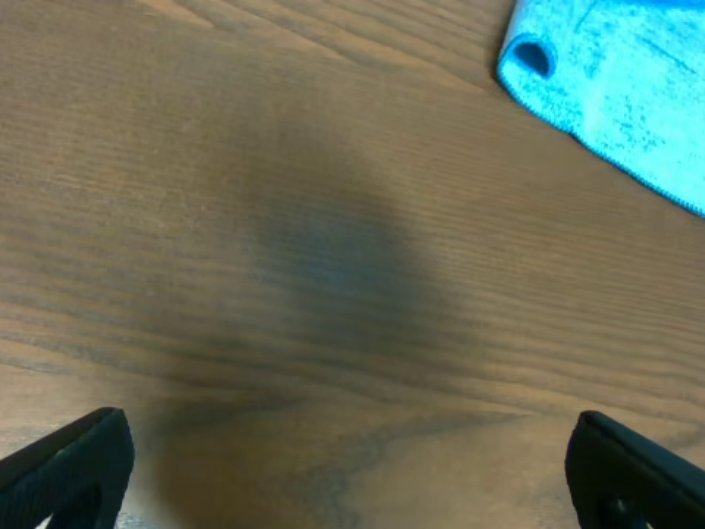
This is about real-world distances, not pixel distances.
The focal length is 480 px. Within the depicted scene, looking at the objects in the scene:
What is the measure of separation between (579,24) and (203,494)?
1.171 ft

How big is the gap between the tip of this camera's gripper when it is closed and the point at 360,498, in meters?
0.11

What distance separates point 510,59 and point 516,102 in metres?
0.03

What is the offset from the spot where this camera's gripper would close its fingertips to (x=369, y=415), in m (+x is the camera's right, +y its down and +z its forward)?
(0.009, 0.030, 0.106)

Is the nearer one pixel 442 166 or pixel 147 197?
pixel 147 197

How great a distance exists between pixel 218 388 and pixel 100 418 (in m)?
0.10

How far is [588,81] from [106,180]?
289 mm

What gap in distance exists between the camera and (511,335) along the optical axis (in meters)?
0.23

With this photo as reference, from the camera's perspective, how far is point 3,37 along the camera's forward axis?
212mm

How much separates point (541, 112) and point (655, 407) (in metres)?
0.18

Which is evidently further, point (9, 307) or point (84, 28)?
point (84, 28)

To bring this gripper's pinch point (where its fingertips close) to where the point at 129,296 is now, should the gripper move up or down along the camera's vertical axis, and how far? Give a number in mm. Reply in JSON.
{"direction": "up", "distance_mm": 21}

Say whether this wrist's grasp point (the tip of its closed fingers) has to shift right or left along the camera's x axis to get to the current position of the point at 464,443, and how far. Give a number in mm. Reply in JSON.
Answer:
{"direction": "right", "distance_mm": 52}

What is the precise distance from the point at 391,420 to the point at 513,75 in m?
0.21

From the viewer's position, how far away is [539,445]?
0.716 ft

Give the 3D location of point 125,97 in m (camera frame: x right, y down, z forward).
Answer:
(-0.105, -0.077, 0.219)

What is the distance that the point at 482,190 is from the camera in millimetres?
259

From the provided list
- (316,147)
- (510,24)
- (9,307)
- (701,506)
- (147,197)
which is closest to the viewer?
(701,506)

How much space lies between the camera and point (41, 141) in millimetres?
201

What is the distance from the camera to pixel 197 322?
19.4 centimetres

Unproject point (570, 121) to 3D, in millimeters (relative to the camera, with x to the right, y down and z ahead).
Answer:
(134, -88, 293)

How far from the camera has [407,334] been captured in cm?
21.9

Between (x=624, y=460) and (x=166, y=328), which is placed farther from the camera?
(x=166, y=328)

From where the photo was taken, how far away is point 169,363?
18.6 centimetres

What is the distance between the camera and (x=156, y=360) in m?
0.18

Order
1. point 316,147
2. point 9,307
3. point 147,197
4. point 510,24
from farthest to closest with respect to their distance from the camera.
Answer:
point 510,24 > point 316,147 > point 147,197 > point 9,307

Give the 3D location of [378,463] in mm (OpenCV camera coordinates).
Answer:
(11, 82, 196)
